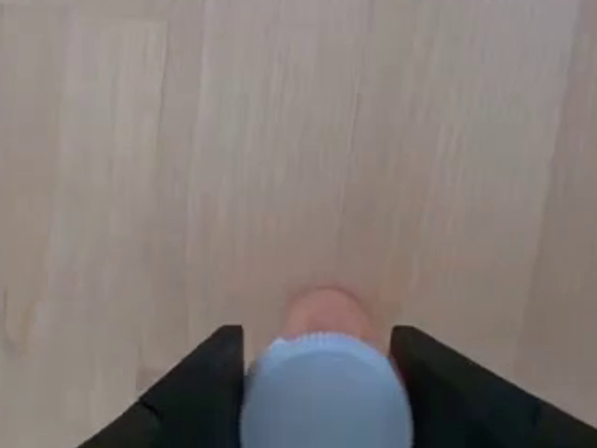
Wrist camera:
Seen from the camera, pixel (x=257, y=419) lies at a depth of 8.7 centimetres.
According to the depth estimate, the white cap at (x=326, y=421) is 8.7 centimetres from the camera.
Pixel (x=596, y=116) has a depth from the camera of 14.6 centimetres.
